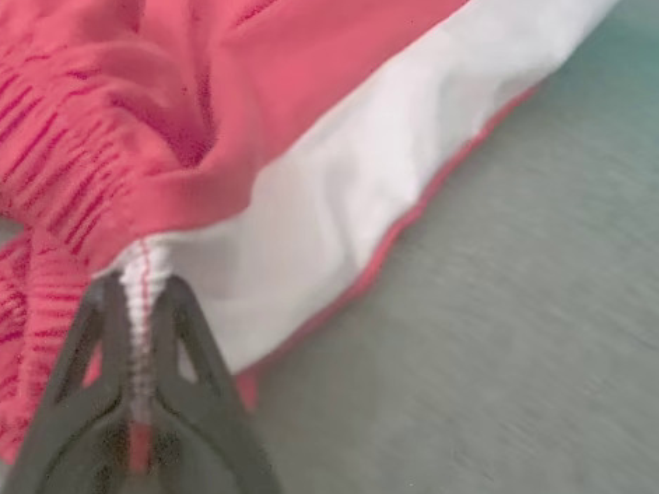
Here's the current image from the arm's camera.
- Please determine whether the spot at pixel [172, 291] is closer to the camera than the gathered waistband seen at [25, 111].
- yes
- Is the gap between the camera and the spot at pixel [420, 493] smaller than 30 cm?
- yes
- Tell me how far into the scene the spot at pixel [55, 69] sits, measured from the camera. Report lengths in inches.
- approx. 5.0 in
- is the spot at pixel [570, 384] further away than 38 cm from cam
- no
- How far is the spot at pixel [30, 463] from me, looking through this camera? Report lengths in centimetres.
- approx. 6.5 cm
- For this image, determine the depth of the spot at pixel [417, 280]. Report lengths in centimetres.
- approx. 18.1 cm
